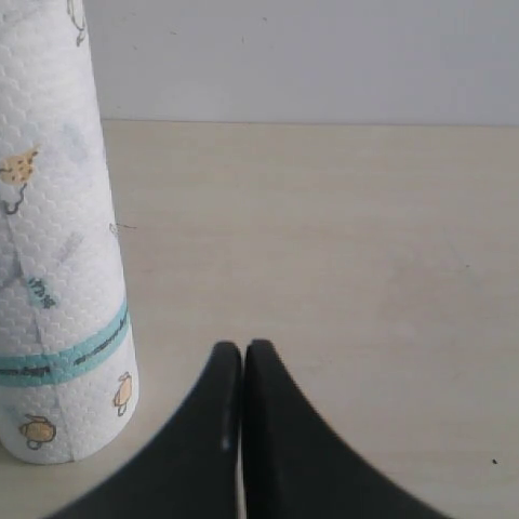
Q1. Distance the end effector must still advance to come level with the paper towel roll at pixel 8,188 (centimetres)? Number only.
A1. 9.5

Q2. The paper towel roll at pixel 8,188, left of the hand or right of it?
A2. left

